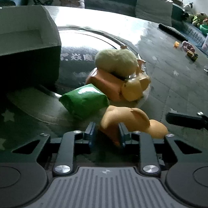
In the real world, how wide is the green packet near (85, 100)? A rough figure will do. Reply in plain English.
Answer:
The width across the green packet near (85, 100) works out to 2 inches.
What distance separates the orange block near (106, 84) from the camera? A rough figure will do. Reply in plain English.
Answer:
The orange block near (106, 84) appears at a camera distance of 10 inches.
closer one? the green packet near (85, 100) / the pale plush toy near (116, 62)
Reply in plain English.
Answer:
Looking at the green packet near (85, 100) and the pale plush toy near (116, 62), the camera sits closer to the green packet.
How far apart, point to point, are the pale plush toy near (116, 62) and the orange block near (106, 84)? A rough figure will do. Reply in plain English.
Answer:
From the pale plush toy near (116, 62) to the orange block near (106, 84) it is 2 inches.
